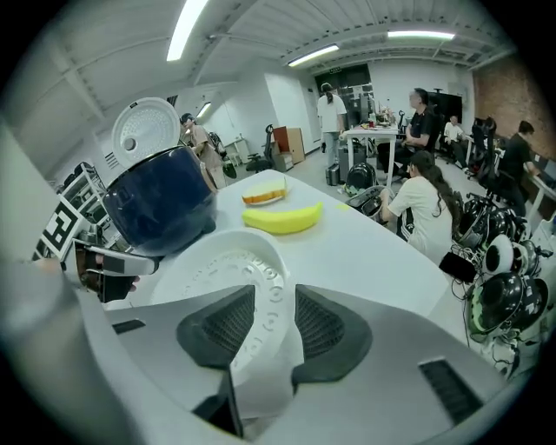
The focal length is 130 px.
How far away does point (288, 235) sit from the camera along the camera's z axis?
0.226 m

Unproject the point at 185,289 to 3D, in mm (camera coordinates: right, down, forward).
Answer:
(-134, 104, 159)

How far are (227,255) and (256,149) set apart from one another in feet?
13.118

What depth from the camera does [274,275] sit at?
0.153 meters

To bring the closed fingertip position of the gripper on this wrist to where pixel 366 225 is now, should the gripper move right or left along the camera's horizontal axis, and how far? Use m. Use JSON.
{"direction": "right", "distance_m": 0.156}

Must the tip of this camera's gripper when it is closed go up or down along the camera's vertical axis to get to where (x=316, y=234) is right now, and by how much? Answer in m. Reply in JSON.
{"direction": "up", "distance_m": 0.029}

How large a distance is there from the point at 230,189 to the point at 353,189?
140.6cm

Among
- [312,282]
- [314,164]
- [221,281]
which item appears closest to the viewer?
[312,282]

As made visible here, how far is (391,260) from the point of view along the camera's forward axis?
136 millimetres

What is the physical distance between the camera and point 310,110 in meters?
3.332

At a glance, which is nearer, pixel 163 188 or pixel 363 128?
pixel 163 188

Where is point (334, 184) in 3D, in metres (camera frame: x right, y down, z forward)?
(0.863, -0.520, 1.829)

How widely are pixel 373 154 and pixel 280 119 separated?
236.5 centimetres

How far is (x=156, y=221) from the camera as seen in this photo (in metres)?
0.208

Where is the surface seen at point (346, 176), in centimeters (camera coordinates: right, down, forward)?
(97.6, -59.5, 165.6)

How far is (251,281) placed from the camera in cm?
15.0

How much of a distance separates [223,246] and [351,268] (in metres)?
0.180

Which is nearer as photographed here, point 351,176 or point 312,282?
point 312,282

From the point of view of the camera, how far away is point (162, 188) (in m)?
0.202

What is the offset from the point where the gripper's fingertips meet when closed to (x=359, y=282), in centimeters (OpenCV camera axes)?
(10.7, 2.2, 2.7)

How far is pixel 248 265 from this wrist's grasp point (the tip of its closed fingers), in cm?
6.4

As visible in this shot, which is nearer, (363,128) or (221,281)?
(221,281)

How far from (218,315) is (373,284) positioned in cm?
16.3

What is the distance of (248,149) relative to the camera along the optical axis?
3716 millimetres

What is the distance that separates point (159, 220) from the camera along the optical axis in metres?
0.210

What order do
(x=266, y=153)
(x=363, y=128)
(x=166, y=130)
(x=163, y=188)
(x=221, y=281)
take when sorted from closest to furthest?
(x=221, y=281), (x=163, y=188), (x=166, y=130), (x=363, y=128), (x=266, y=153)

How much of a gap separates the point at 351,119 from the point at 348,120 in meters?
0.055
